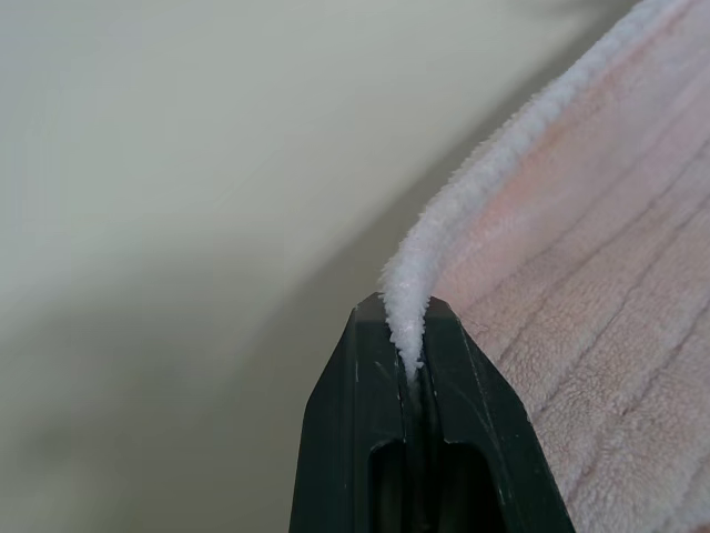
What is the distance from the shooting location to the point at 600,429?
84 millimetres

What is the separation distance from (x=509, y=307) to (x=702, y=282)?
51 millimetres

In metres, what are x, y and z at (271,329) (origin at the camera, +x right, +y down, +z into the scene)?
(-0.024, 0.018, 0.126)

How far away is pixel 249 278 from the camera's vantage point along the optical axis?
13.8 cm

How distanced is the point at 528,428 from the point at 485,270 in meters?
0.049

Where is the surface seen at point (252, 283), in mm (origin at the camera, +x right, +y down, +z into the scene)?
(-32, 5, 137)

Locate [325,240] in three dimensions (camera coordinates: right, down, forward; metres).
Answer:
(-0.009, -0.009, 0.140)

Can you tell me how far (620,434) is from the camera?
84 millimetres

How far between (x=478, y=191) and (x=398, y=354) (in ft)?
0.176

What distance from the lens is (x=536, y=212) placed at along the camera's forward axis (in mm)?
113

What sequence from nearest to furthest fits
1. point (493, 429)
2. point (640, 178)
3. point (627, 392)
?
point (493, 429) → point (627, 392) → point (640, 178)

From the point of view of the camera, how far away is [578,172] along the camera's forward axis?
4.79 inches

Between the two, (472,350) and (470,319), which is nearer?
(472,350)

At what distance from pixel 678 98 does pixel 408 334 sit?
0.436ft

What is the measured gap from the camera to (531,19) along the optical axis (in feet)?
0.595

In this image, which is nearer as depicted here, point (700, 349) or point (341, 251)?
point (700, 349)

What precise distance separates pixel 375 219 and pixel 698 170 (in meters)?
0.098

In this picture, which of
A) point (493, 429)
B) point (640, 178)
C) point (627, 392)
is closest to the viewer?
point (493, 429)

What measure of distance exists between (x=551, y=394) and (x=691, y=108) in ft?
0.375

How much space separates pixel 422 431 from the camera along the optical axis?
0.065 meters

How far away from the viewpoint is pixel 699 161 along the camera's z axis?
0.429ft

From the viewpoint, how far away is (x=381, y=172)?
0.149 metres

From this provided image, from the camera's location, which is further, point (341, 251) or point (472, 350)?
point (341, 251)
